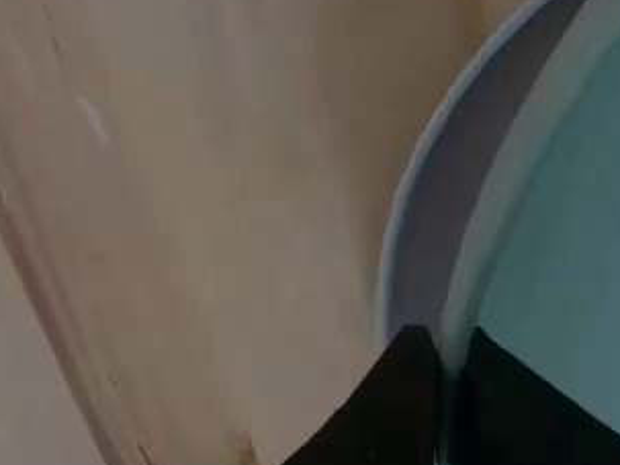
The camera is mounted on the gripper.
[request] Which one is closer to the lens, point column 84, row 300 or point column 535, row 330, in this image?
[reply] Point column 535, row 330, by the look of it.
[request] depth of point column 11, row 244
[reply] Approximately 18.8 cm.
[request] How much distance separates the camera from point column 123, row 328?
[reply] Around 19.5 cm.
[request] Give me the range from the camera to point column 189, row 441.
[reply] That's 20.8 cm.
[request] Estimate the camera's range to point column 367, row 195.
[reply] It's roughly 18.1 cm from the lens.
